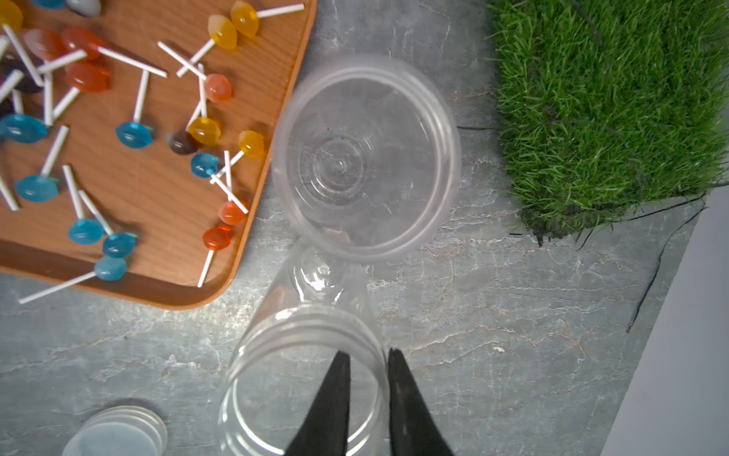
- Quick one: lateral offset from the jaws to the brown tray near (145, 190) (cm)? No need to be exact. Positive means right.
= -14
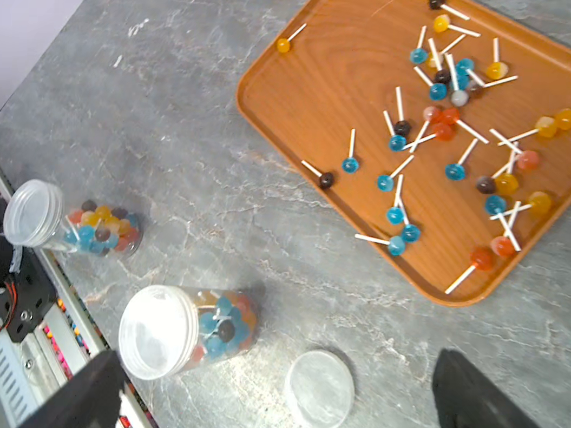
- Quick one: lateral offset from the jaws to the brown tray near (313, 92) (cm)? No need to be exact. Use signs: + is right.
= +4
